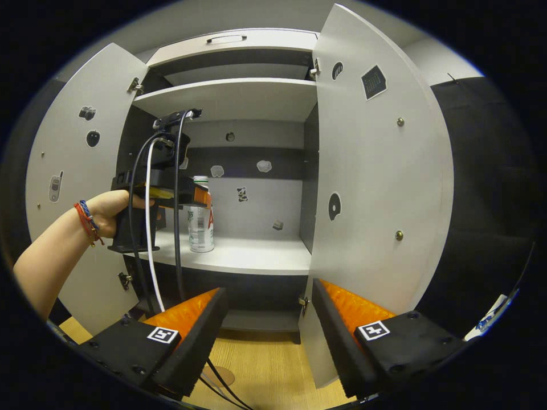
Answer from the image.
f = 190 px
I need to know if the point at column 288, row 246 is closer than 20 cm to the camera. Nope.
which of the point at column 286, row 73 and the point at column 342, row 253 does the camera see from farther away The point at column 286, row 73.
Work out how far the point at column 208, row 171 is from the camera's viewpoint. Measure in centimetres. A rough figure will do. Approx. 62 cm.
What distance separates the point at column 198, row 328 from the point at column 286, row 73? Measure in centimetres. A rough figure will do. Approx. 73 cm.
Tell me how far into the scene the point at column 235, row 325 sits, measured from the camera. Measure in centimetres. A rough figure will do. Approx. 36 cm.
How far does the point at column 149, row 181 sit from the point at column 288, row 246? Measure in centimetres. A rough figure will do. Approx. 41 cm.
